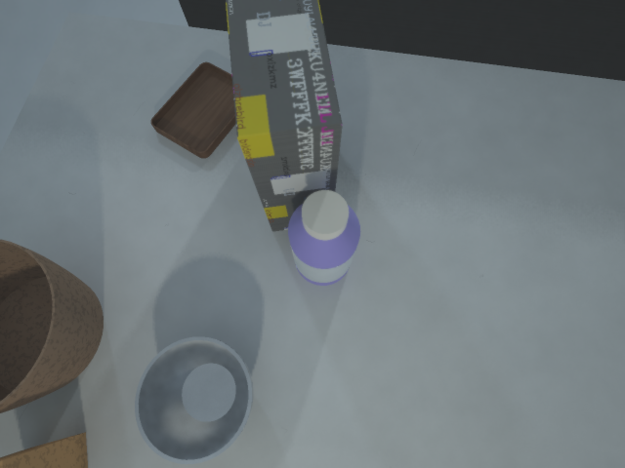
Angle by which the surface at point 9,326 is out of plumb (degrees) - 90°
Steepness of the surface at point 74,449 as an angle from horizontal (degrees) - 90°
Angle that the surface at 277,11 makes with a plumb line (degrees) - 90°
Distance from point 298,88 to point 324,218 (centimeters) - 8 cm
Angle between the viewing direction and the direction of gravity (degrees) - 18°
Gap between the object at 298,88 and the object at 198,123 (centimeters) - 2 cm
